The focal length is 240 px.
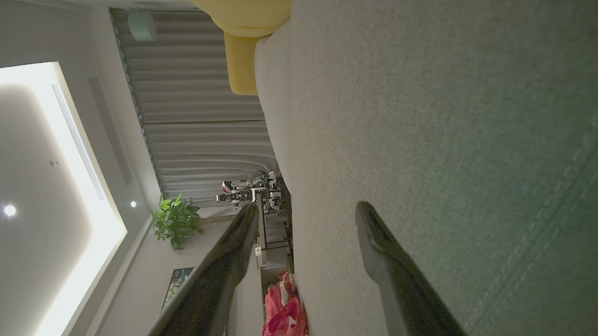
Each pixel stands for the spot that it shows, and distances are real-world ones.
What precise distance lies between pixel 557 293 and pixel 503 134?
7.1cm

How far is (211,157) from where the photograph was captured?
4030 millimetres

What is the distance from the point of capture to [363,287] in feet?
0.698

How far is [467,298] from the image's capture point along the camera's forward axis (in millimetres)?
128

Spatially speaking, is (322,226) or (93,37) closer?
(322,226)

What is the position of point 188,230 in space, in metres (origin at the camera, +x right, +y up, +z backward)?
(-1.615, -0.919, -3.637)

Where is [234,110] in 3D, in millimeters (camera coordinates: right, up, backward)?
(-979, 879, -3758)

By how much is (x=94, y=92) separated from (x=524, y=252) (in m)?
4.051

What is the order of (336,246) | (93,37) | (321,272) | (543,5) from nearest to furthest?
(543,5), (336,246), (321,272), (93,37)

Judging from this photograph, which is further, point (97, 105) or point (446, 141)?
point (97, 105)

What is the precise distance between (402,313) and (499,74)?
95 millimetres

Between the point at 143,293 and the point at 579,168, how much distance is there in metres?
3.777

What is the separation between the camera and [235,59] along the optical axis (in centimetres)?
256.2

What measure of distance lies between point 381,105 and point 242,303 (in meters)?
3.124

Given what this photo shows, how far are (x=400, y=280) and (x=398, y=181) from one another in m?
0.093

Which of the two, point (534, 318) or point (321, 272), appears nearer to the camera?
point (534, 318)

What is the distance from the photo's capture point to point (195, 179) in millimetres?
4151

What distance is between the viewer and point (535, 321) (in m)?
0.107

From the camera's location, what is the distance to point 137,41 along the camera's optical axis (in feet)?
10.273

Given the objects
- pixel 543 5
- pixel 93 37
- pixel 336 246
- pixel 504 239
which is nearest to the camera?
pixel 543 5

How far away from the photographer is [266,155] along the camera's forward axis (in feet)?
13.708

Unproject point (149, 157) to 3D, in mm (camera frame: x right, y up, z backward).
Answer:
(-2277, 161, -3778)

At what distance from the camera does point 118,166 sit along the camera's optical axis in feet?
11.464
